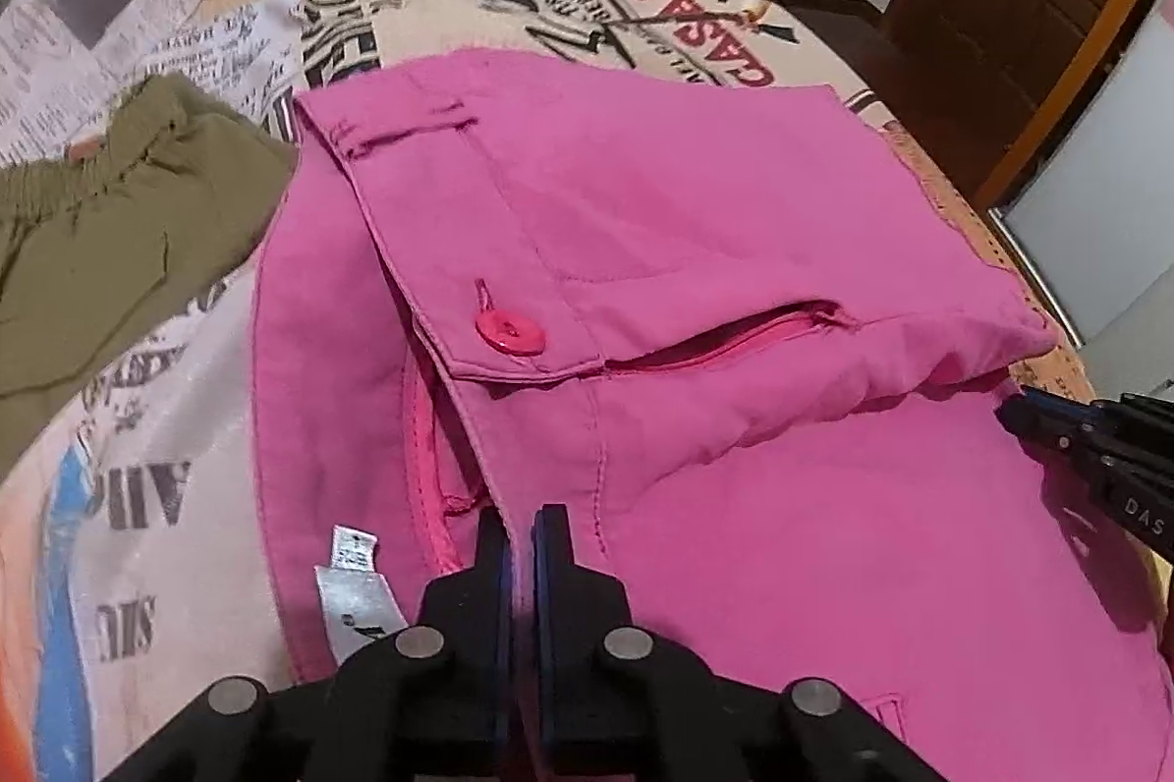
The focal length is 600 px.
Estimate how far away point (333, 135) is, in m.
0.174
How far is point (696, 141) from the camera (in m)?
0.213
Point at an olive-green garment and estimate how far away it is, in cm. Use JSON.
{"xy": [60, 264], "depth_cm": 23.6}
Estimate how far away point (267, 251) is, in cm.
14.5
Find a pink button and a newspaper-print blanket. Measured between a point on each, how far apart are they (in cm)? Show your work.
Pink button: at (519, 336), depth ≈ 13.8 cm
Newspaper-print blanket: at (77, 638), depth ≈ 11.0 cm
Offset across the image ≈ 13.5 cm
Depth offset = 13.8 - 11.0 = 2.8 cm
Total distance = √(offset across the image² + depth offset²) = √(13.5² + 2.8²) = 13.8 cm
